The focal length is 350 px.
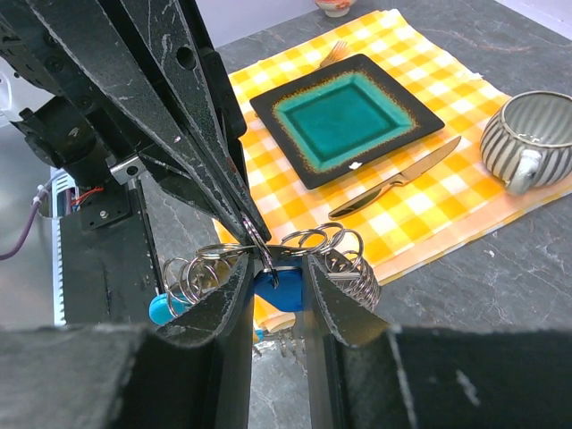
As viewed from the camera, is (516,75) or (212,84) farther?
(516,75)

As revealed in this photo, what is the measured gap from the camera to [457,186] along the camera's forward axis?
423 millimetres

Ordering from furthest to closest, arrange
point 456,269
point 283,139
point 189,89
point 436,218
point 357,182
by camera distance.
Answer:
1. point 283,139
2. point 357,182
3. point 436,218
4. point 456,269
5. point 189,89

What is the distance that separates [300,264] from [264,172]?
34.8cm

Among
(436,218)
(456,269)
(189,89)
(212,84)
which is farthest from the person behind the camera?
(436,218)

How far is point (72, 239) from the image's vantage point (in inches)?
18.75

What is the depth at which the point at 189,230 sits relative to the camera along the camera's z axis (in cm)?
45.7

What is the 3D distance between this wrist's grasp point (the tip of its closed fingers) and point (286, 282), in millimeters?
8

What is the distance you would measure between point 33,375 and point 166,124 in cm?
12.1

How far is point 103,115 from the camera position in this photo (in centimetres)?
16.9

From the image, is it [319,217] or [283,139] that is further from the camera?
[283,139]

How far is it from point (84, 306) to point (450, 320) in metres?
0.412

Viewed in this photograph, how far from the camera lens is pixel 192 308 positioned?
3.52 inches

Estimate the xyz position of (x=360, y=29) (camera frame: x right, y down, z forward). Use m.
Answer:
(0.140, -0.340, 0.636)

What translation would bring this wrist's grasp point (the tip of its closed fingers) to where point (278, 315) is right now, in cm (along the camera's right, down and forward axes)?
(-0.4, 8.2, 21.2)

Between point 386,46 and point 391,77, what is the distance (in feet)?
0.381

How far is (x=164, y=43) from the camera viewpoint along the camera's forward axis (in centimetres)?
13.7

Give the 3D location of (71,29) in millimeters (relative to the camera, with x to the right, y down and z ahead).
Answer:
(-77, -67, 125)

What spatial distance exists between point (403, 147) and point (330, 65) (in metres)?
0.197

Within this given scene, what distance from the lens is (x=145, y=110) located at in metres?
0.137

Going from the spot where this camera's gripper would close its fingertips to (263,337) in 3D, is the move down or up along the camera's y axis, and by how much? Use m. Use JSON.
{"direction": "down", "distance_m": 0.106}

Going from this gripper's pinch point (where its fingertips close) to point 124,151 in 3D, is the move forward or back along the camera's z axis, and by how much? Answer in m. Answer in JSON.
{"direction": "forward", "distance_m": 0.041}

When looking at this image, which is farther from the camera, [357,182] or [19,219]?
[19,219]

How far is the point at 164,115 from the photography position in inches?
5.47

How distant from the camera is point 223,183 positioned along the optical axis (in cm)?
14.4

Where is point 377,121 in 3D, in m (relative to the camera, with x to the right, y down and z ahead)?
(0.132, -0.132, 0.493)

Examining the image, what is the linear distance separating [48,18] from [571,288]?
1.483 ft
